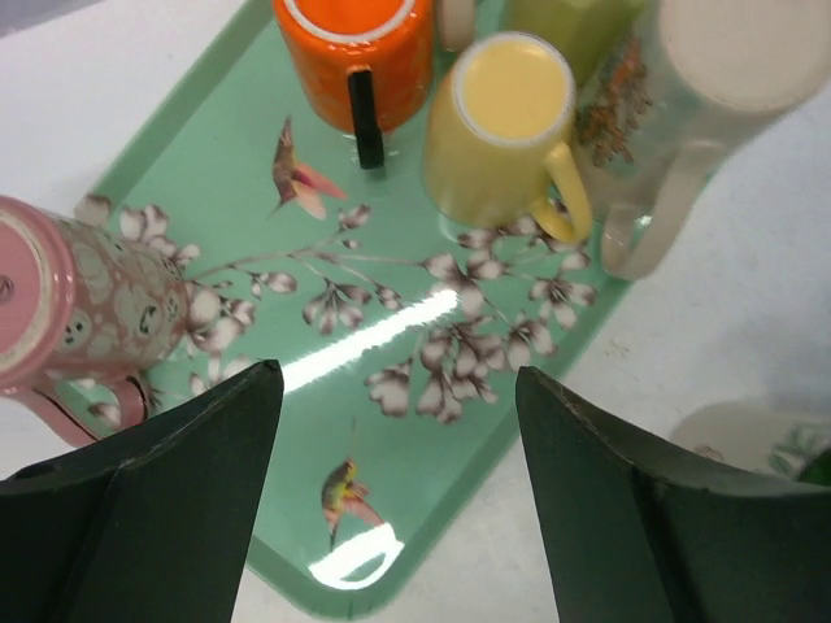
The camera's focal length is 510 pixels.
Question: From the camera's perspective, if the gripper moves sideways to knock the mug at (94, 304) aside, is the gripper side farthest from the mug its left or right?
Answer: right

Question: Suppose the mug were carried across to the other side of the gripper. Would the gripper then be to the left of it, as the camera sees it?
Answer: yes

